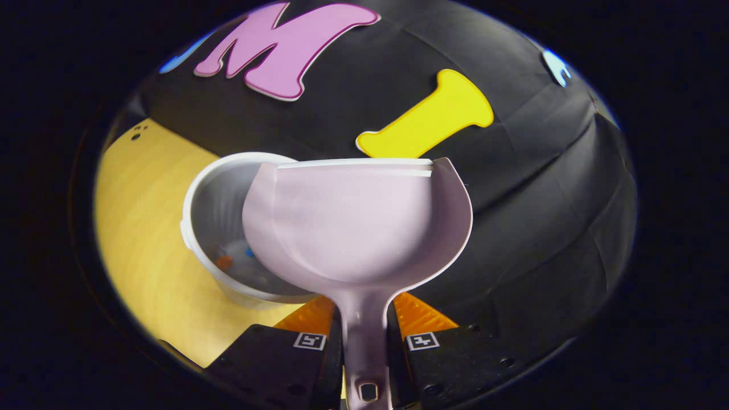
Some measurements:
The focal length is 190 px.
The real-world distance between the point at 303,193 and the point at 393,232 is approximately 0.098 m.
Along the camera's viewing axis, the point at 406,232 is 0.162 m out.
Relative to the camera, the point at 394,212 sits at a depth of 0.168 m.
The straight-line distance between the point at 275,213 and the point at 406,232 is 0.130 m.
